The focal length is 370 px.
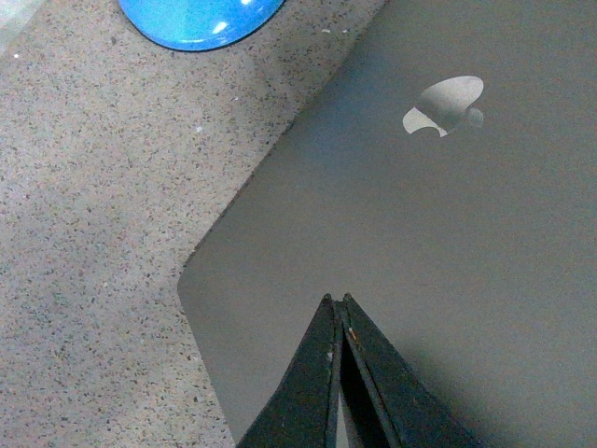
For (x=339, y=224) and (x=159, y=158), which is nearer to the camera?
(x=339, y=224)

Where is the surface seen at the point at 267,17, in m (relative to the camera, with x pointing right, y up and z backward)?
(-0.021, 0.144, -0.250)

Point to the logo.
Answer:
(447, 105)

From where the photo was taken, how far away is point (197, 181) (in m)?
0.24

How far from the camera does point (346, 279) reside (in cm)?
20.8

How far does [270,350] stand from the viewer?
0.21m

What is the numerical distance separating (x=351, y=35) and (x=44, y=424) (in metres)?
0.32

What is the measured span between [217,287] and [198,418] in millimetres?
78

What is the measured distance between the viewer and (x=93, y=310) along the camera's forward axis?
24.4cm

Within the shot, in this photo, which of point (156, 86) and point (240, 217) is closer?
point (240, 217)

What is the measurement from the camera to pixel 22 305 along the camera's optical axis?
0.835ft

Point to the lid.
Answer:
[420, 233]

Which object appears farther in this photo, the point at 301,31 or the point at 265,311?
the point at 301,31

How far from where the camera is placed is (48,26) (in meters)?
0.29

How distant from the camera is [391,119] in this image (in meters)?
0.22

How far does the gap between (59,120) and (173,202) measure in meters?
0.12

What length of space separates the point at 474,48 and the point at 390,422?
22.2 centimetres

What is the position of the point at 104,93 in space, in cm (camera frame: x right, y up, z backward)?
(-14.0, 9.9, -26.9)

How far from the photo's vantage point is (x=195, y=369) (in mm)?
226
